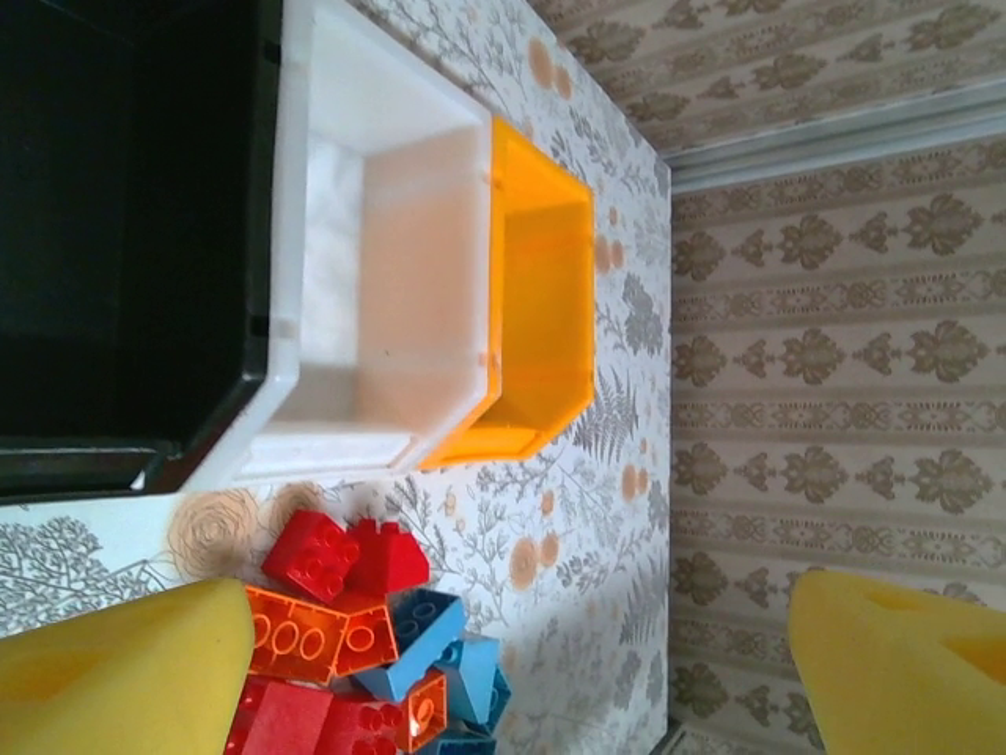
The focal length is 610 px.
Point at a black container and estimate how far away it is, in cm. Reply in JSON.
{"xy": [137, 106], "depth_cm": 22.3}
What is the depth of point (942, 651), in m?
0.066
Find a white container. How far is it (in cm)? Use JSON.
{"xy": [379, 318], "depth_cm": 31.6}
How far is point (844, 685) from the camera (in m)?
0.080
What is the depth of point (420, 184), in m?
0.306
